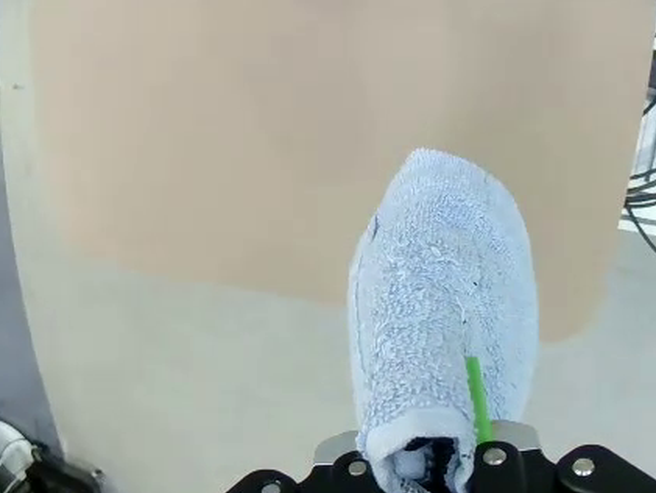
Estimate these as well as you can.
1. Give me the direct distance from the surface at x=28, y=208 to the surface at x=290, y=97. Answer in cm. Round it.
About 165cm, straight-line.
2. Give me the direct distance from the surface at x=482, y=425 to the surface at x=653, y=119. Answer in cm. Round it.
About 52cm, straight-line.
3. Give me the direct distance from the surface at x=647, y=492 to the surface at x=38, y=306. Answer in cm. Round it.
About 221cm, straight-line.
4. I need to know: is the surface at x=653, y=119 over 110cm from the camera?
no
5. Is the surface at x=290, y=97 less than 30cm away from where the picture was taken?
no
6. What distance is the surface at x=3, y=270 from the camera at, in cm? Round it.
Looks like 196cm.
